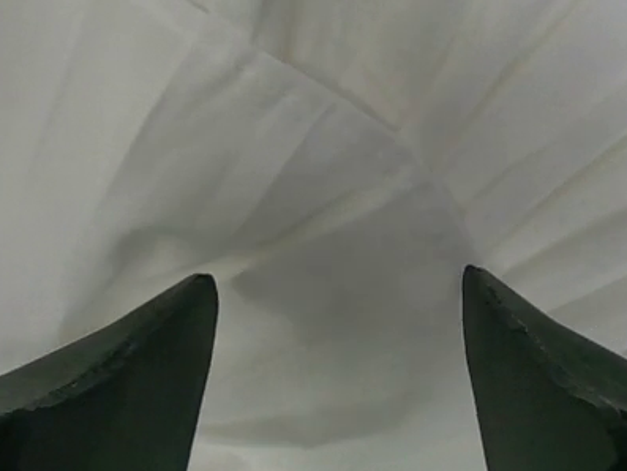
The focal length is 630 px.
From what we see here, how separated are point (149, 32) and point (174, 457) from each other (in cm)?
9.6

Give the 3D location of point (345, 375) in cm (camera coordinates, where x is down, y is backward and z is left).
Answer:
(4.4, -20.0, -1.0)

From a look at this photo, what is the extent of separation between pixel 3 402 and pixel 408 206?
118 millimetres

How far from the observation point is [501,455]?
0.112m

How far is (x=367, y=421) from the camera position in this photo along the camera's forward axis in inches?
8.23

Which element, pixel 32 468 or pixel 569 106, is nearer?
pixel 32 468

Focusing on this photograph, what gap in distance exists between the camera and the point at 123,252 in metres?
0.176

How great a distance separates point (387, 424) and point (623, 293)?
0.283ft

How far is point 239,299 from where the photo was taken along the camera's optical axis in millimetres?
185

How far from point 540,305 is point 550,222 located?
2.8cm

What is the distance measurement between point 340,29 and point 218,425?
13.3cm

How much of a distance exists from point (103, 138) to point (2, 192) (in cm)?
3.3

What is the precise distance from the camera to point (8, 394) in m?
0.082

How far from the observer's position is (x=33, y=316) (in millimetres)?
188

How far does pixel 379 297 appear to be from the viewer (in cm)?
18.6

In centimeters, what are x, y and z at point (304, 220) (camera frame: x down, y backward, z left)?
(-0.4, -17.3, 0.2)

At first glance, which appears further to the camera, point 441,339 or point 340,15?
point 441,339

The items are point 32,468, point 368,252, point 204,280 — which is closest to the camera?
point 32,468

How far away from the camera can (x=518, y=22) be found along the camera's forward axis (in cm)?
15.1

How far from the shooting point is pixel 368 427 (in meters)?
0.210

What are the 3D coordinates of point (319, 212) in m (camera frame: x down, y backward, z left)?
(-0.006, -0.172, -0.002)

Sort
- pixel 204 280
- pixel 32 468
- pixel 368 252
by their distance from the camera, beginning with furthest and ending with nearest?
pixel 368 252 > pixel 204 280 > pixel 32 468

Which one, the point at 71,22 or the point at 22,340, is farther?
the point at 22,340
